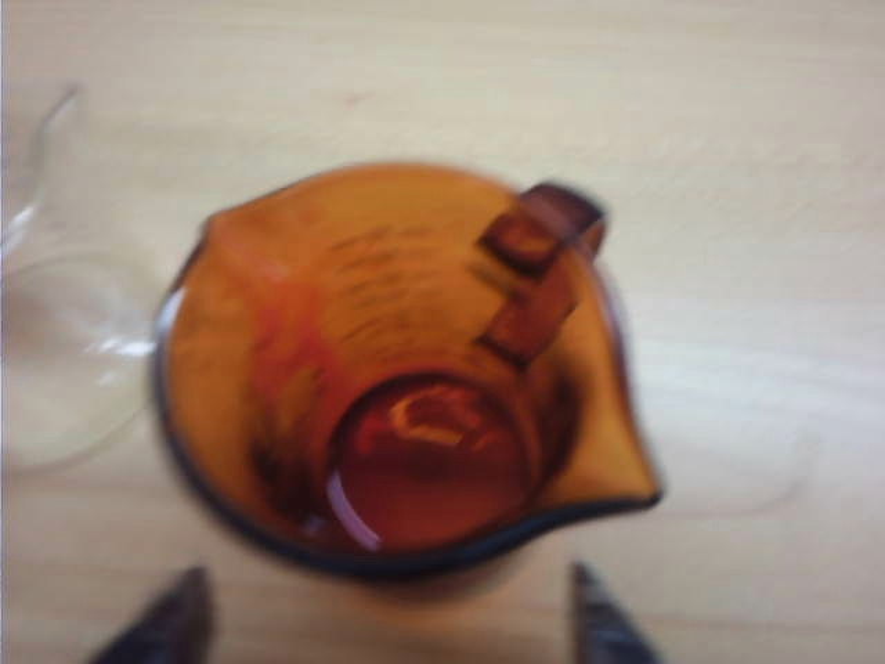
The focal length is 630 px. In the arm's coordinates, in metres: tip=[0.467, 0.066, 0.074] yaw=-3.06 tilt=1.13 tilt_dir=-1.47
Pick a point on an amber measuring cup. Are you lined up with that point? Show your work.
Amber measuring cup: at (392, 376)
Spot straight below the gripper: (391, 574)
Error right in the picture ≈ -0.006 m
Error up in the picture ≈ 0.046 m
Picture right, in the arm's axes = (cos(yaw), sin(yaw)) = (cos(-3.06), sin(-3.06)) = (-0.997, -0.082)
Picture up, in the arm's axes = (-sin(yaw), cos(yaw)) = (0.082, -0.997)
Move = error right × picture right + error up × picture up = -0.006 × (-0.997, -0.082) + 0.046 × (0.082, -0.997) = (0.010, -0.045) m
Target = tip + move = (0.467, 0.066) + (0.010, -0.045) = (0.477, 0.021) m
Distance to move = √(0.010² + (-0.045)²) = 0.046 m
Lined up (within 0.02 m)? 0.046 ≥ 0.02, so no
